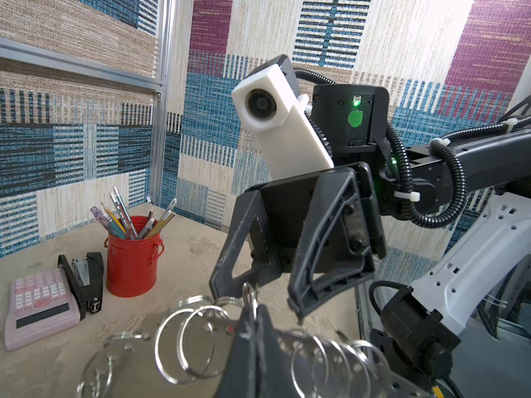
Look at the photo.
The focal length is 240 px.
In the pointing direction, the distance still to close between the jaws and the green tag near [356, 114] is 15.5 centimetres.
In the pointing direction, the distance still to close between the jaws and the calculator near [43, 312] is 18.4 centimetres.
The TCP, moving up or down in the tool frame to center on the green tag near [356, 114], needs to go 4.2 centimetres up.
